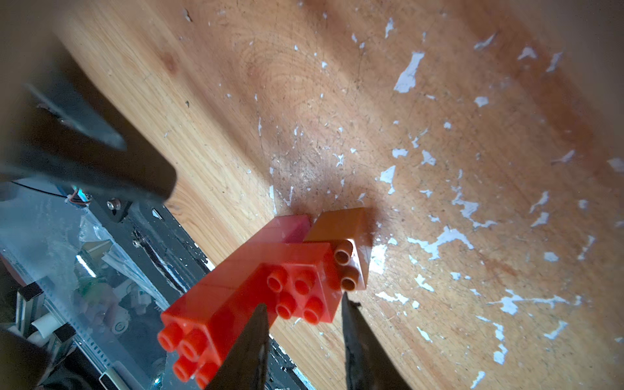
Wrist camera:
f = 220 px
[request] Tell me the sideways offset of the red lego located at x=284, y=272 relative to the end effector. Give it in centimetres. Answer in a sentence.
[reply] To be in line with the red lego located at x=284, y=272, the fingertips should slide 1.1 centimeters left.
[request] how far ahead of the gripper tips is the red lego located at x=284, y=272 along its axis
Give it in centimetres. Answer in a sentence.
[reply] The gripper's remaining advance to be level with the red lego located at x=284, y=272 is 1.8 centimeters.
